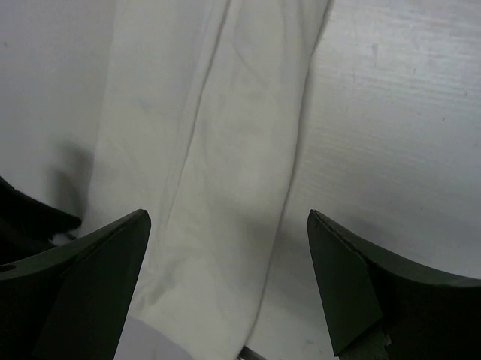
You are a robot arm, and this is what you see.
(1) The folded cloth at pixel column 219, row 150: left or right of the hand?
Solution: left
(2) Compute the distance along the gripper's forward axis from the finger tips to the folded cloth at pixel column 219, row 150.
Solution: roughly 9.9 cm
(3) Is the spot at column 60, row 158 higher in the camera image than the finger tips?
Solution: yes
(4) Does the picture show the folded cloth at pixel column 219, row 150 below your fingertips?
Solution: no
